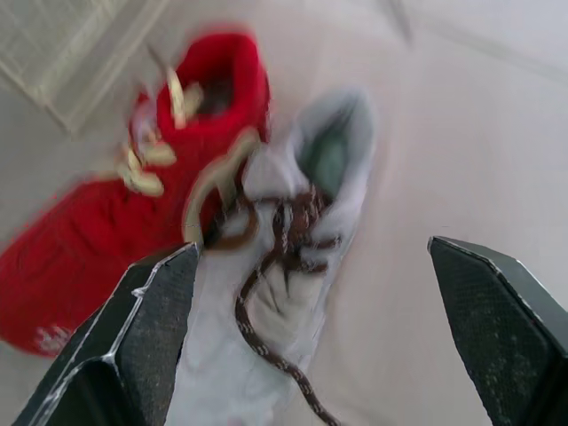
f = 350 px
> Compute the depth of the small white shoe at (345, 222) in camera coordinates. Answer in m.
~0.154 metres.
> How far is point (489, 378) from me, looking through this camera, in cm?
~7.3 centimetres.
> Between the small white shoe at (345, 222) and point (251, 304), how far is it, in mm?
~56 millimetres.
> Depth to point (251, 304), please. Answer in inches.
~6.2 inches.
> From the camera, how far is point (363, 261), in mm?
~193 millimetres.
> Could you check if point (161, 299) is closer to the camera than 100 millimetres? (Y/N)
Y.
